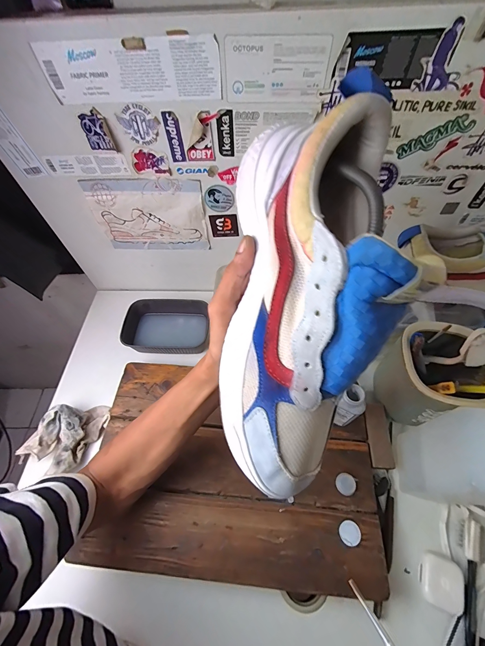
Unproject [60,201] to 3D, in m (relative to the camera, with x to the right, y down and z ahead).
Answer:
(-0.314, -0.211, 0.488)

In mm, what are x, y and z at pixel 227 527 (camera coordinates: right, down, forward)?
(-20, 277, 381)

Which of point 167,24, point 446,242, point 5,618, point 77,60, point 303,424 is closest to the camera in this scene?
point 303,424

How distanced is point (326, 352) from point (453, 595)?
411 millimetres

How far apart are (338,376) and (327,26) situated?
0.357 m

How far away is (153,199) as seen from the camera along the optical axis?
465 mm

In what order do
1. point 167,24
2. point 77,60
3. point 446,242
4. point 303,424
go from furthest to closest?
point 446,242 > point 77,60 > point 167,24 > point 303,424

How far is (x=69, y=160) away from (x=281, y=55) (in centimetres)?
32.2

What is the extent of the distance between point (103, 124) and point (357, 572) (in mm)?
665

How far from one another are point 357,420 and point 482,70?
46.6cm

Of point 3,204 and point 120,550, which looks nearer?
point 120,550

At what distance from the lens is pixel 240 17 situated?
286 millimetres

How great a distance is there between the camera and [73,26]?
1.011 ft

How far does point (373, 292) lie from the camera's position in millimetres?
148

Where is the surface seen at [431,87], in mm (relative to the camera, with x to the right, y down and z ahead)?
(219, -275, 328)

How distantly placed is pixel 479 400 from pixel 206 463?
378 mm

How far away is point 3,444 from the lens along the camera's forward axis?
3.805 feet

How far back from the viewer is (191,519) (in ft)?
1.274

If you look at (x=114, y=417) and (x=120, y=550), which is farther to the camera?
(x=114, y=417)

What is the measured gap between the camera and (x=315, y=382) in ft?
0.607

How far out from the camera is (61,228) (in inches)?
21.75

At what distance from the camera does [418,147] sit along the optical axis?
0.383m

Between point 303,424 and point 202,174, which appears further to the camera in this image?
point 202,174
